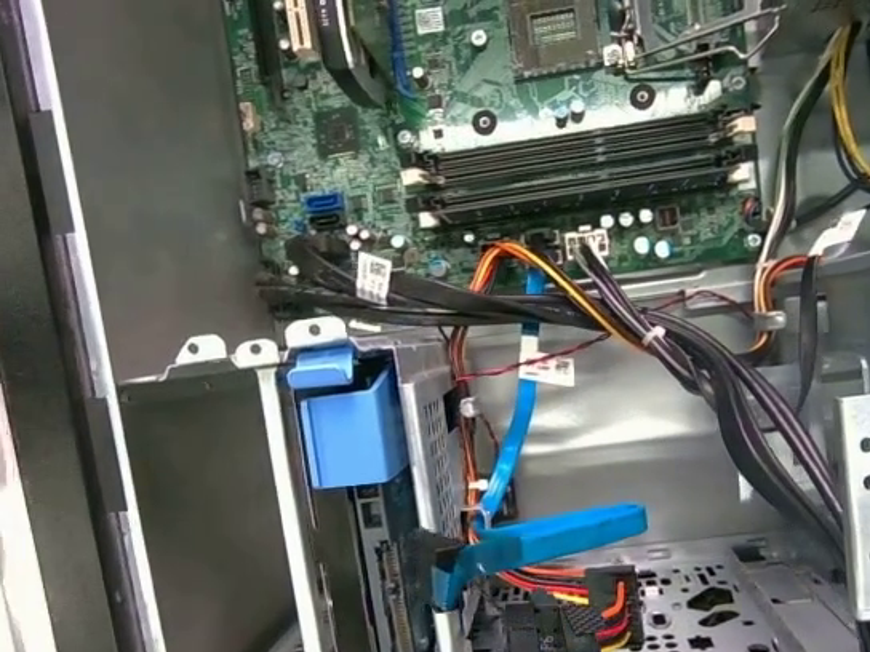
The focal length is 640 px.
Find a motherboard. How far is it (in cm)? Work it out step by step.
Location: (424, 131)
Edge pixels: (245, 142), (755, 142)
Size in the image = 755 − 245 = 510 px
Actual size ≈ 24.3 cm
Distance = focal length × actual size / size in the image = 640 × 24.3 / 510 = 30.5 cm
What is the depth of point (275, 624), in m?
0.28
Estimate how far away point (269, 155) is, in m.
0.31
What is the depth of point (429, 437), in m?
0.20
